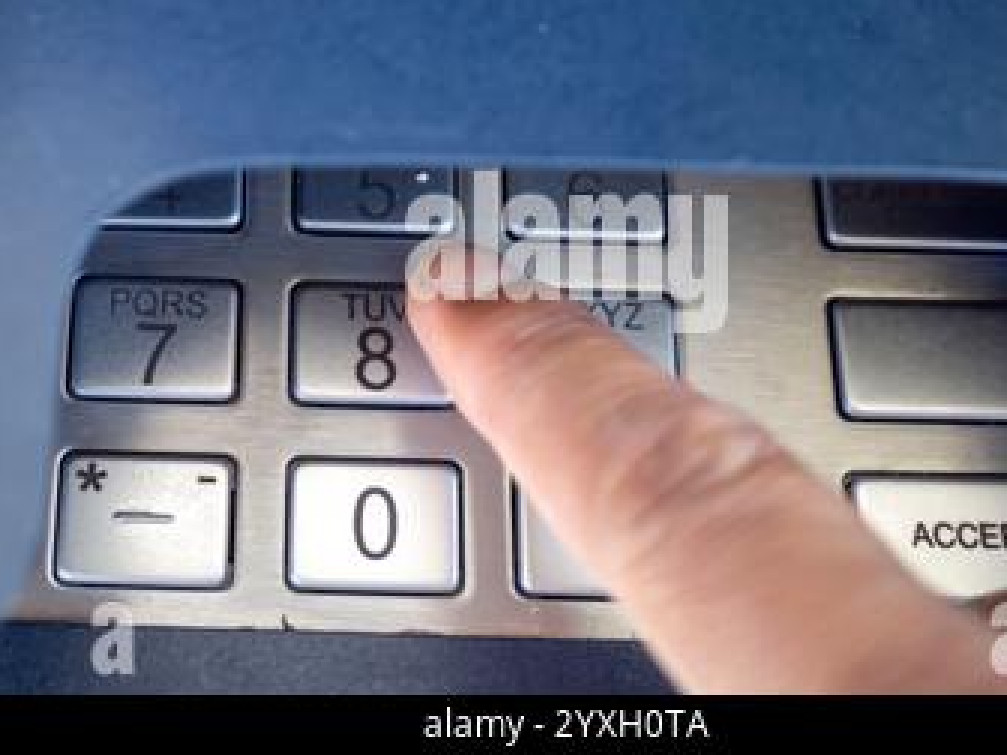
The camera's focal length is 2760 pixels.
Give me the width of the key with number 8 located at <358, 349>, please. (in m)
0.021

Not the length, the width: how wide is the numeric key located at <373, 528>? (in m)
0.019

